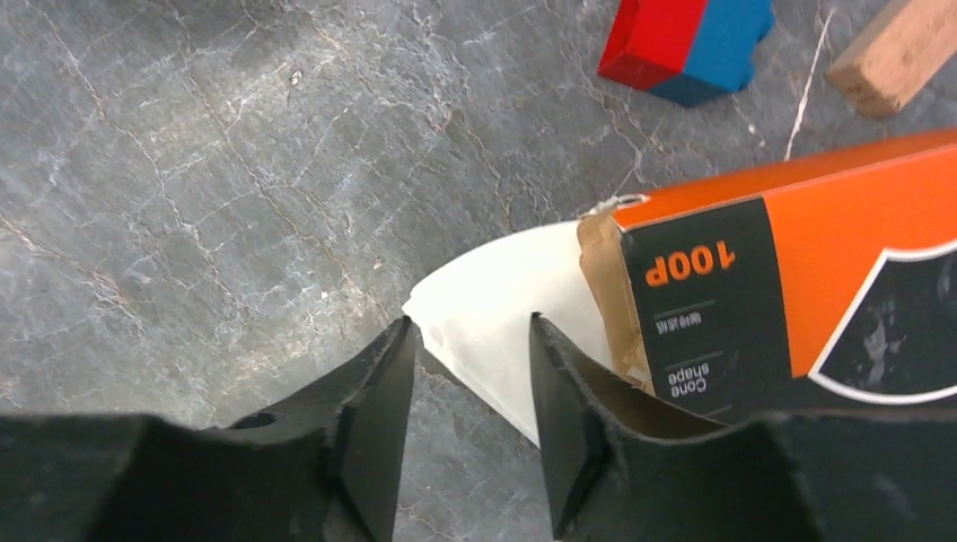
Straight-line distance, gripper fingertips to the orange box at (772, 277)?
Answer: 8.7 cm
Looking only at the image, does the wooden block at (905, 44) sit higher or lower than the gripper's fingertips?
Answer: higher
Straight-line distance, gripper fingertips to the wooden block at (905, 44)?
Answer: 17.8 cm
